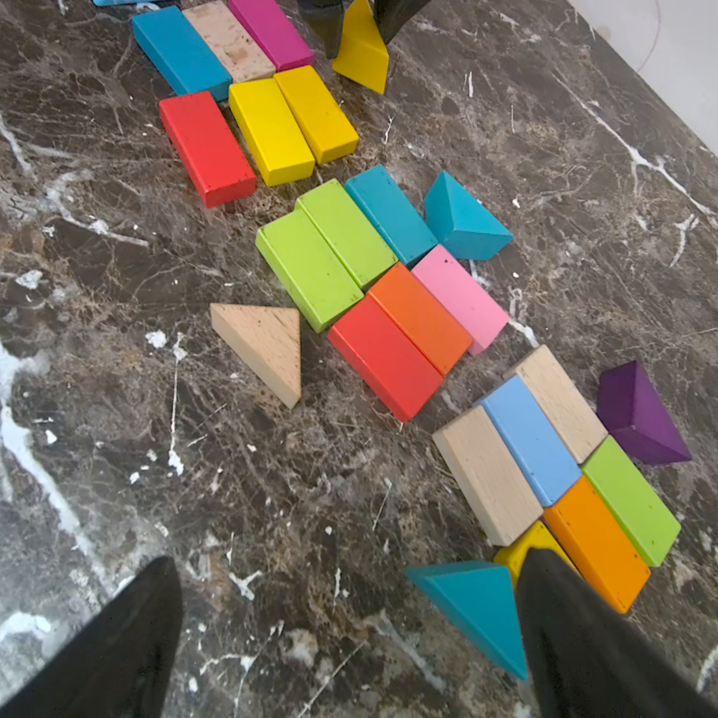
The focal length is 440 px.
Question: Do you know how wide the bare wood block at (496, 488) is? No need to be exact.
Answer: 3 centimeters

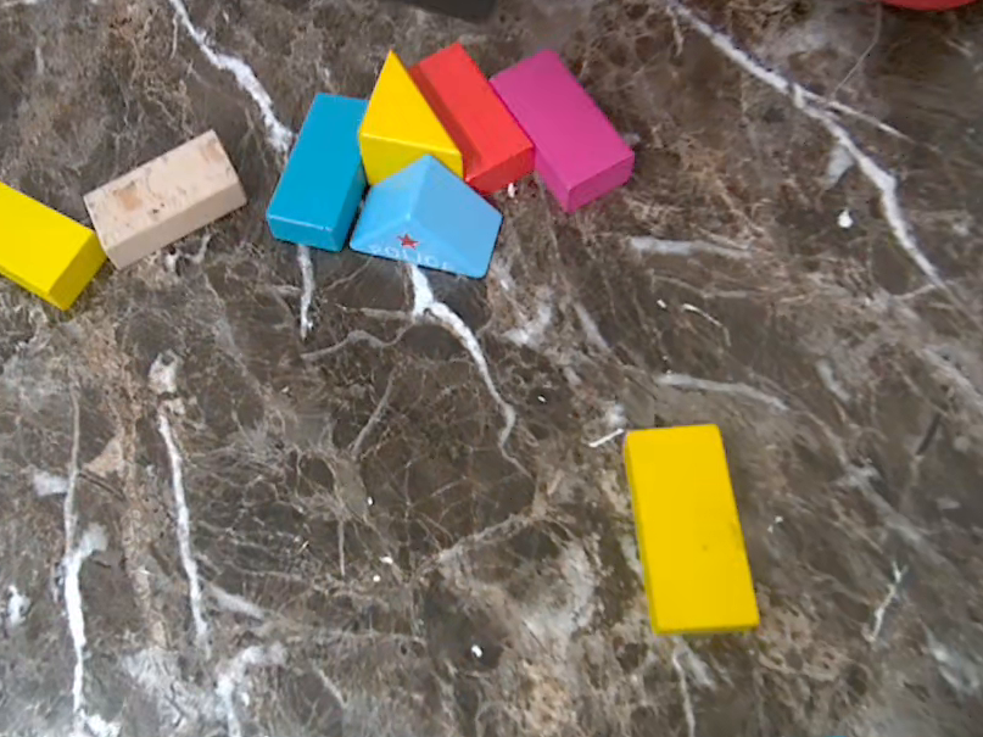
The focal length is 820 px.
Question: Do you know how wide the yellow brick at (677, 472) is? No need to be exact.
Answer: 3 centimeters

